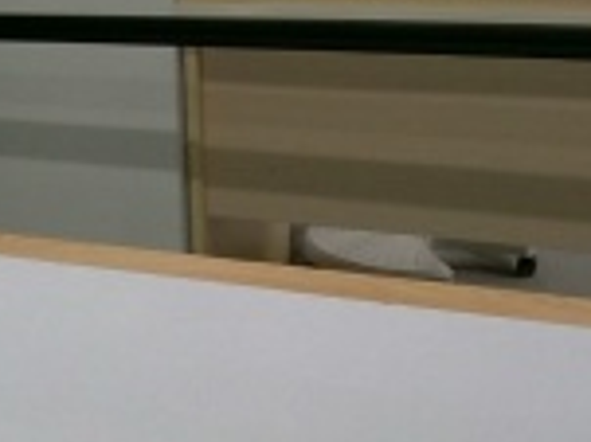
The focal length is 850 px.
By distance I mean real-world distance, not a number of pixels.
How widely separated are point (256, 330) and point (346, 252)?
1535 millimetres

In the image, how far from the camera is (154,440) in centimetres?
32.3

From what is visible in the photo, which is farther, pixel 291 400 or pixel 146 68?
pixel 146 68

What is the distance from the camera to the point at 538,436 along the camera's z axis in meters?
0.331

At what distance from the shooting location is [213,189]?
1578 millimetres

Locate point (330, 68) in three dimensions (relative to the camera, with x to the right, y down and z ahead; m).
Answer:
(0.057, -0.250, 1.437)

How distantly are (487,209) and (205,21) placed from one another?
1.848ft

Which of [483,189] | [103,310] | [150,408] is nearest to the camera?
[150,408]

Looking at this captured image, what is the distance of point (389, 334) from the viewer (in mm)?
421

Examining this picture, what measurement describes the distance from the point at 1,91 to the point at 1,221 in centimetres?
25.7

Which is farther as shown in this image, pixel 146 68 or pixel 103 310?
pixel 146 68

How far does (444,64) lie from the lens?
4.524ft

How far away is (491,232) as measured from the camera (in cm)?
144.5

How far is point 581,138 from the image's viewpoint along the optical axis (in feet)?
4.433

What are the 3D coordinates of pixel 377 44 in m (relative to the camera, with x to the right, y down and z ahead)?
(0.110, -0.236, 1.178)

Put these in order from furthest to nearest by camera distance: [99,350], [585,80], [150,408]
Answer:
[585,80], [99,350], [150,408]

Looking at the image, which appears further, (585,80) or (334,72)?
(334,72)

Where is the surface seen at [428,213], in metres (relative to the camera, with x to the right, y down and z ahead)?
(0.226, -0.011, 1.468)

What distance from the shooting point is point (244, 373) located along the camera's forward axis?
378 mm

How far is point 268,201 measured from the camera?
155.5 centimetres

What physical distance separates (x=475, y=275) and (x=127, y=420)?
5.789ft

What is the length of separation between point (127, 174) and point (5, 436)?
1.282 metres

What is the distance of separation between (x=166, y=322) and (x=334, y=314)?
87 mm
